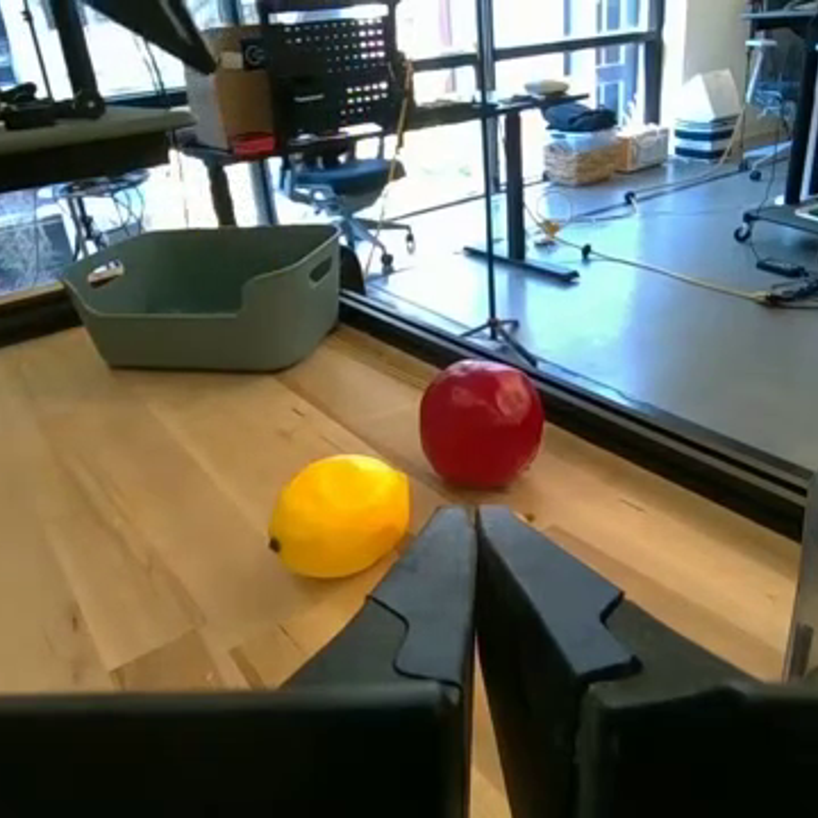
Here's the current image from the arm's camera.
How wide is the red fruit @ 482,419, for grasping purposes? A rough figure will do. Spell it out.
Sixty-three millimetres
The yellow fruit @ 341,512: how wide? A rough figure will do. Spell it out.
Fifty-nine millimetres
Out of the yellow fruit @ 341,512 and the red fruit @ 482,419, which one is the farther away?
The red fruit
